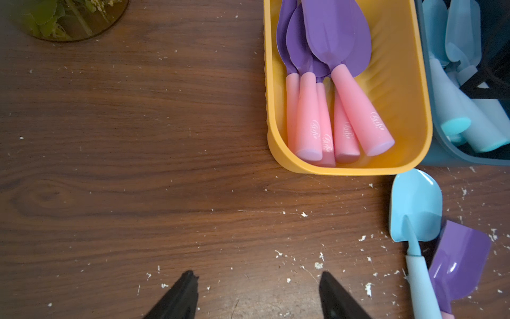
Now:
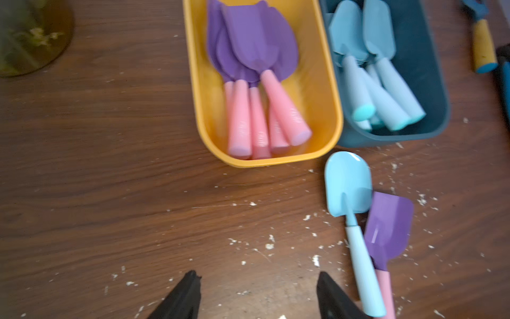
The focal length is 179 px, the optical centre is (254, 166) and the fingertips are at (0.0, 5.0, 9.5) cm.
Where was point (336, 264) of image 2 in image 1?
[390, 296]
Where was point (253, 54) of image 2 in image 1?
[324, 45]
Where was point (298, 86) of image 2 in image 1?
[366, 87]
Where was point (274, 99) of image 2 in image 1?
[349, 98]
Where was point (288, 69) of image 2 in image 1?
[359, 67]
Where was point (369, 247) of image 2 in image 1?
[432, 283]
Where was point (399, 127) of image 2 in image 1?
[488, 149]
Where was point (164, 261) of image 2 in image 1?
[202, 266]
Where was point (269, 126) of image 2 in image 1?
[334, 130]
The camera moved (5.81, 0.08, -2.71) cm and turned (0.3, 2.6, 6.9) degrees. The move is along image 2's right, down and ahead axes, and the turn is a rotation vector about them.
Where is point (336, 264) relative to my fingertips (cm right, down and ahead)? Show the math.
Match in image 1: (390, 296)
Lens distortion: small
Without the rotation = (390, 296) rotated by (-0.3, -2.6, -6.9) degrees = (392, 277)
Shift in x = 392 - 336 = 56 px
Pixels from centre = 392 - 254 = 138 px
Depth = (focal length * move right - pixels from centre * move ahead) / shift = (179 * 5.81 - 138 * (-2.71)) / 56 = (1039.99 - (-373.98)) / 56 = 1413.97 / 56 = 25.2 cm
Right of the camera: about 11.5 cm
Down from the camera: about 12.9 cm
Offset = (right, down, depth) - fingertips = (11.5, 12.9, 25.2) - (0.0, 5.0, 9.5) = (11.5, 7.9, 15.7) cm
If I closed now, would that point be between the fingertips? no
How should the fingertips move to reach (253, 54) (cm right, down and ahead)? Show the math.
Match in image 1: (324, 45)
Lens distortion: small
Without the rotation = (324, 45) rotated by (-0.3, -2.6, -6.9) degrees = (300, 41)
Shift in x = 300 - 253 = 47 px
Pixels from centre = 300 - 254 = 46 px
Depth = (focal length * move right - pixels from centre * move ahead) / shift = (179 * 5.81 - 46 * (-2.71)) / 47 = (1039.99 - (-124.66)) / 47 = 1164.65 / 47 = 24.8 cm
Right of the camera: about -0.2 cm
Down from the camera: about -14.7 cm
Offset = (right, down, depth) - fingertips = (-0.2, -14.7, 24.8) - (0.0, 5.0, 9.5) = (-0.2, -19.7, 15.3) cm
If I closed now, would that point be between the fingertips? no
